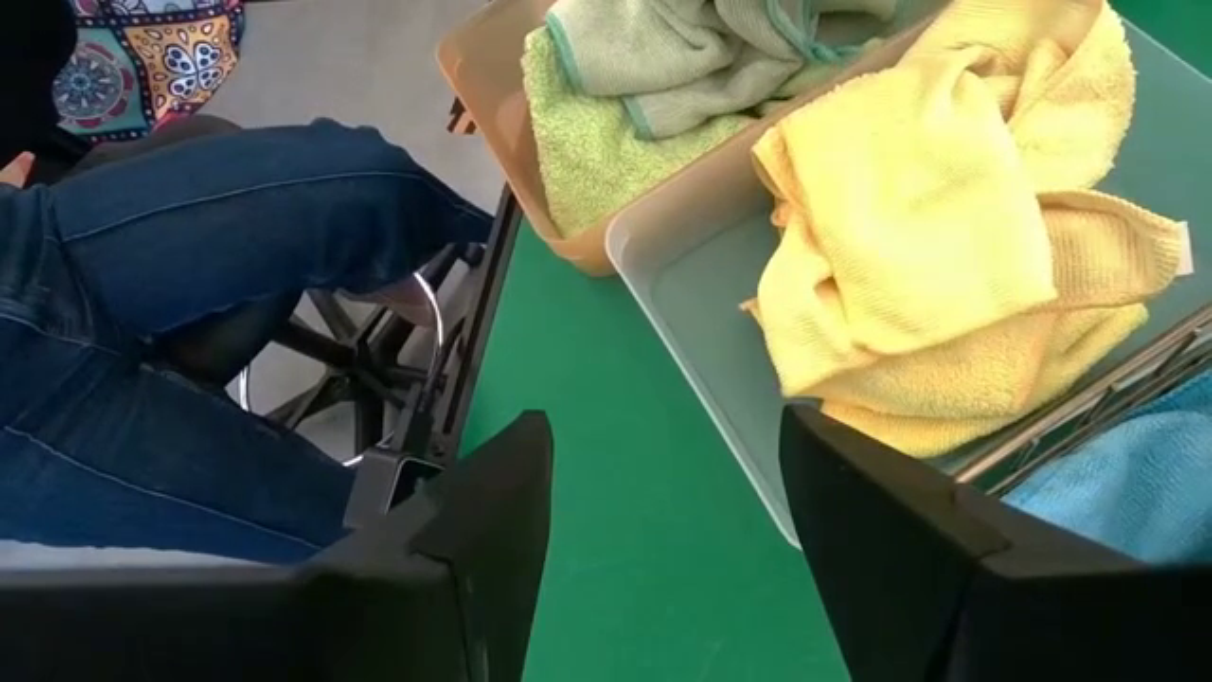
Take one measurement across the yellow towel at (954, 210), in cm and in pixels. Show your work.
Physical size ≈ 15.8 cm
Endpoints: (863, 78), (1073, 382)
Size in pixels = √((1073 − 863)² + (382 − 78)²) = 369 px
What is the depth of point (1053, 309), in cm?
22.5
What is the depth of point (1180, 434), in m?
0.20
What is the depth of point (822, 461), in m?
0.09
